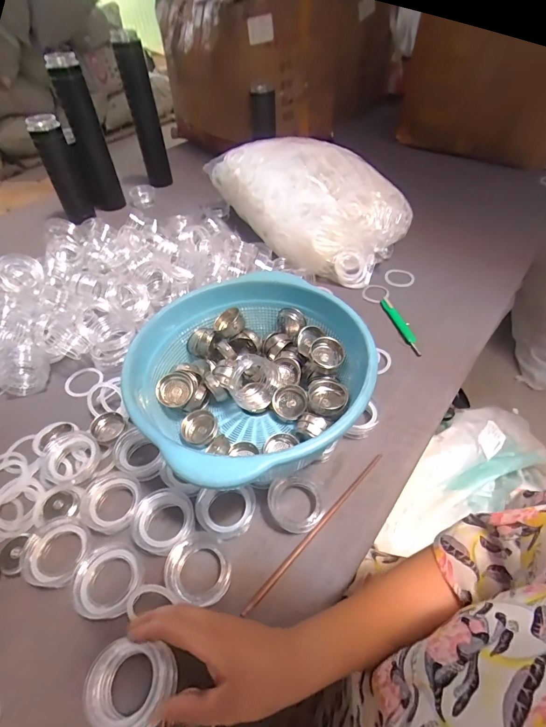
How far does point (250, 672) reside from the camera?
0.896ft

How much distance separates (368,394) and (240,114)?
0.98 m

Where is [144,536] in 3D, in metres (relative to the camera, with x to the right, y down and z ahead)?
(-0.144, 0.194, 0.409)

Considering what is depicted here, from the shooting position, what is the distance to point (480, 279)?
1.02 meters

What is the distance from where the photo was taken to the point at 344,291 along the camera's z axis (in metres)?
0.74

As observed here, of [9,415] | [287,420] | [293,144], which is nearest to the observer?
[287,420]

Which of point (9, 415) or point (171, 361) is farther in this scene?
point (9, 415)

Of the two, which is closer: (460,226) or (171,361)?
(171,361)

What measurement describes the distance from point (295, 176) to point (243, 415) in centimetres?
54.4

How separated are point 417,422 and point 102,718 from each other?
0.46 metres

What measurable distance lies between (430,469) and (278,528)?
509 mm

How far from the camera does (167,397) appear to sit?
0.47 meters

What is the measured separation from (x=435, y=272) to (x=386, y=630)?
902 millimetres

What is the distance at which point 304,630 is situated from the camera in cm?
30.0

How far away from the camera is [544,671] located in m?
0.18

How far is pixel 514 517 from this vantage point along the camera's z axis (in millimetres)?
288

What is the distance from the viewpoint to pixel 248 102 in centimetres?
98.3

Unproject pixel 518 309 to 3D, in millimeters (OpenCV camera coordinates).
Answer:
(894, -196, 1332)

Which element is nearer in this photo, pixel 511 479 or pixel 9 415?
pixel 9 415

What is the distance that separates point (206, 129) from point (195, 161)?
0.10 meters

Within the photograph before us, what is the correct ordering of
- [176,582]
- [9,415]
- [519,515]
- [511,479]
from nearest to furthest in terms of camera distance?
[519,515] → [176,582] → [9,415] → [511,479]

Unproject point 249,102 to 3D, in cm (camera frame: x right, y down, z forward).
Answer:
(-6.3, -70.0, 98.0)

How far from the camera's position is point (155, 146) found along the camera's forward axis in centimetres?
103.7
